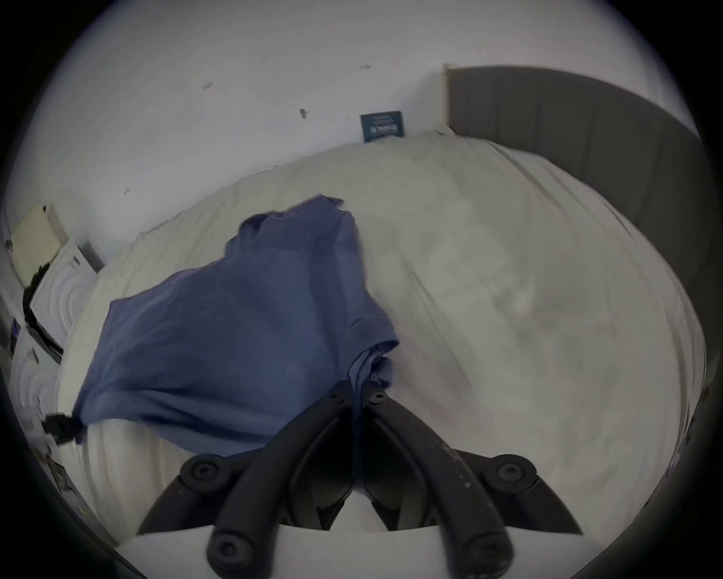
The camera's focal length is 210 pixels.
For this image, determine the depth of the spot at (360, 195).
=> 33.6 centimetres
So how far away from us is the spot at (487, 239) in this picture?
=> 22.0 centimetres
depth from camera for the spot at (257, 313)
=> 18.6 centimetres
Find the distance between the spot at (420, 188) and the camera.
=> 32.0 centimetres
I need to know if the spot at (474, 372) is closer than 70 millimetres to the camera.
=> no
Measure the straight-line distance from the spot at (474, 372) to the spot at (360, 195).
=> 30.7 centimetres
